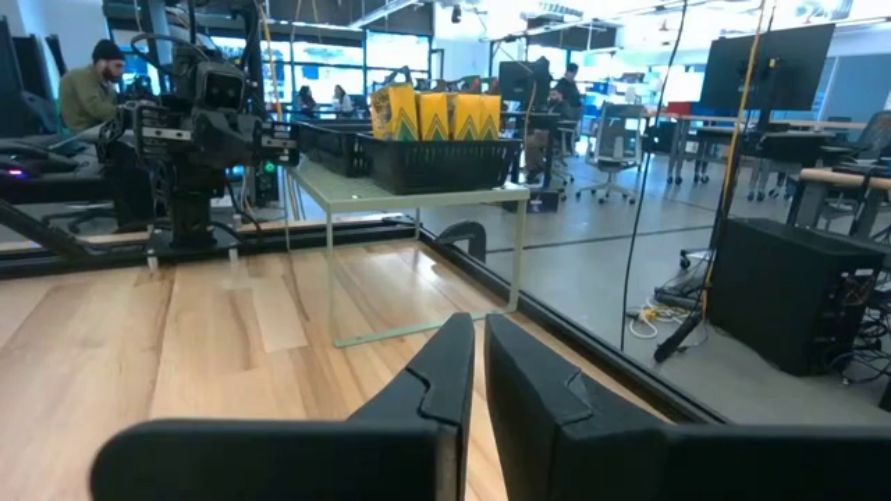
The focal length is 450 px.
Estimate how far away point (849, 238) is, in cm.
203.8
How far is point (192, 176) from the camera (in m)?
0.631
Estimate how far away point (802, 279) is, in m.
1.905
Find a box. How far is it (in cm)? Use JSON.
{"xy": [394, 106], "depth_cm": 43.9}
